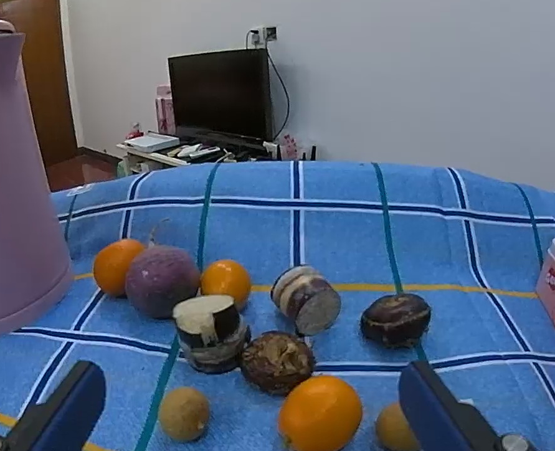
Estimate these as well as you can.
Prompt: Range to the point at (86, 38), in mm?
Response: 3145 millimeters

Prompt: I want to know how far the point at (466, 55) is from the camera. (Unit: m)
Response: 1.125 meters

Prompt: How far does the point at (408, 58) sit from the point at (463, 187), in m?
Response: 1.163 meters

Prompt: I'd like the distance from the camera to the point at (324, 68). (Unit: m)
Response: 1.559 meters

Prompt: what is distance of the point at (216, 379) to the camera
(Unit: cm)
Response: 20.4 centimeters

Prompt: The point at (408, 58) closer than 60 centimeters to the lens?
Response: no

